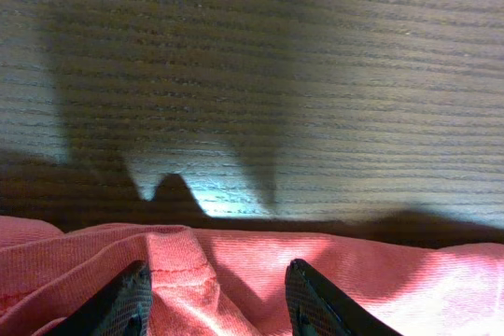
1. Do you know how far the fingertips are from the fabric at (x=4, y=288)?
Distance is 2.3 inches.
